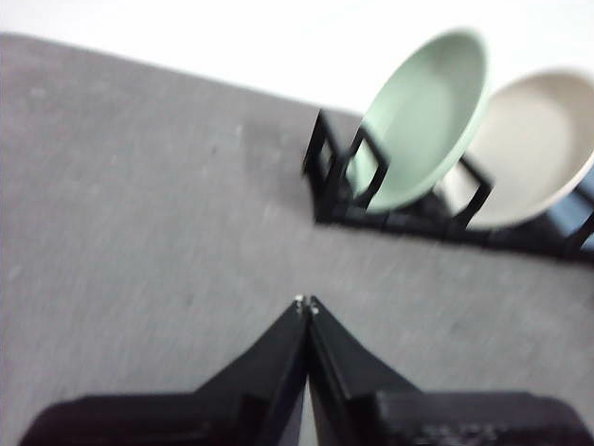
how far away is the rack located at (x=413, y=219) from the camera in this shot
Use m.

approx. 0.456 metres

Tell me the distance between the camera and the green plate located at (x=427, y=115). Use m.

approx. 0.468 metres

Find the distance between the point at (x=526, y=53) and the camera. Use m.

approx. 0.776 metres

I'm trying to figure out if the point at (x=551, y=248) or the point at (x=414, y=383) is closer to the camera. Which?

the point at (x=414, y=383)

